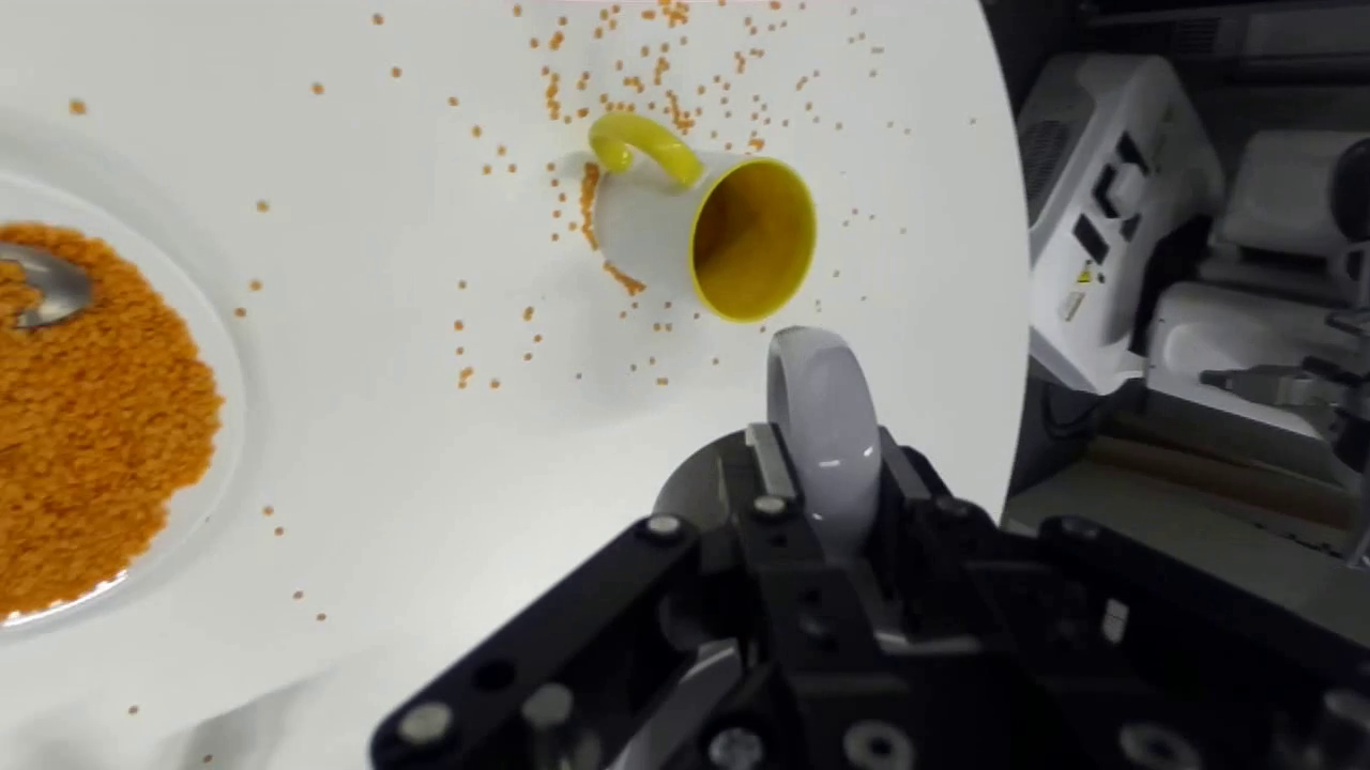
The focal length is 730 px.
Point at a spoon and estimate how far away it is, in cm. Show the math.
Location: (50, 286)
Edge pixels: (39, 249), (60, 320)
Size in the image = sqrt((60 - 39)^2 + (320 - 249)^2) = 74 px
Actual size ≈ 2.7 cm
Depth = focal length * actual size / size in the image = 730 * 2.7 / 74 = 26.6 cm
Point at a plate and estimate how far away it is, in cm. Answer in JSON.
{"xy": [223, 348], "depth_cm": 31.6}
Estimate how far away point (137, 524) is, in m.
0.317
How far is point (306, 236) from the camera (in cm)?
33.2
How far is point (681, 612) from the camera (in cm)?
11.3
